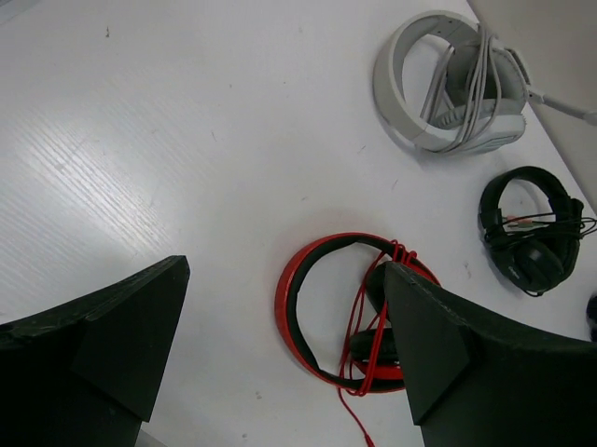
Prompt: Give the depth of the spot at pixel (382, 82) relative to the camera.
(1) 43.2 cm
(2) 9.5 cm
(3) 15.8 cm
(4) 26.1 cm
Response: (1) 43.2 cm

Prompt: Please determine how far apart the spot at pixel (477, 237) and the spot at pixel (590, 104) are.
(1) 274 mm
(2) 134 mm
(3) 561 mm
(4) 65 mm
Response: (1) 274 mm

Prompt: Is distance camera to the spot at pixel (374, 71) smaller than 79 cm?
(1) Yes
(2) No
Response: (1) Yes

